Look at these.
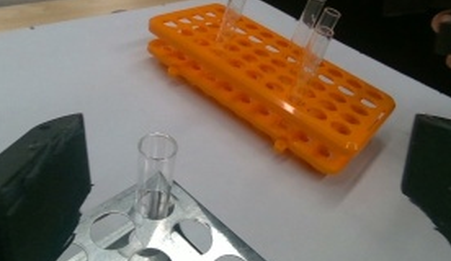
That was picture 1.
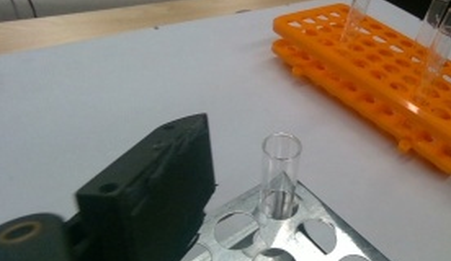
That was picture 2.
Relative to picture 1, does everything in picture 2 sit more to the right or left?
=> right
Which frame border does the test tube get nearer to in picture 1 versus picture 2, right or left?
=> left
